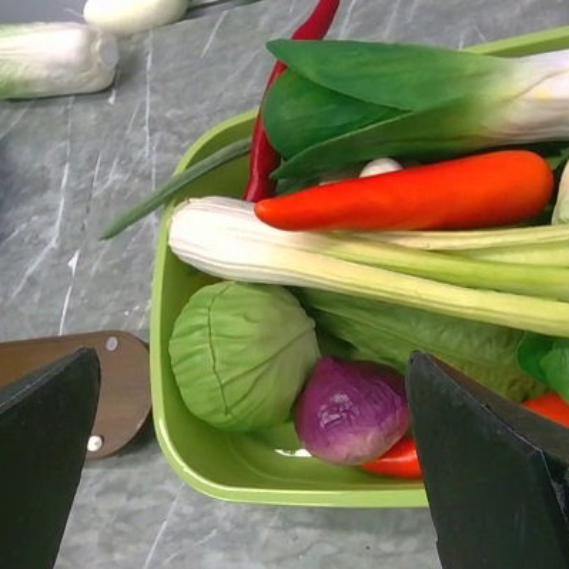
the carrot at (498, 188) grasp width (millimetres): 34
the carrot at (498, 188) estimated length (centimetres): 16.6
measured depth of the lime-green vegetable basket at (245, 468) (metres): 0.369
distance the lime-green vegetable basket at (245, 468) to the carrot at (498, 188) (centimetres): 23.3
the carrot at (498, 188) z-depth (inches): 12.6
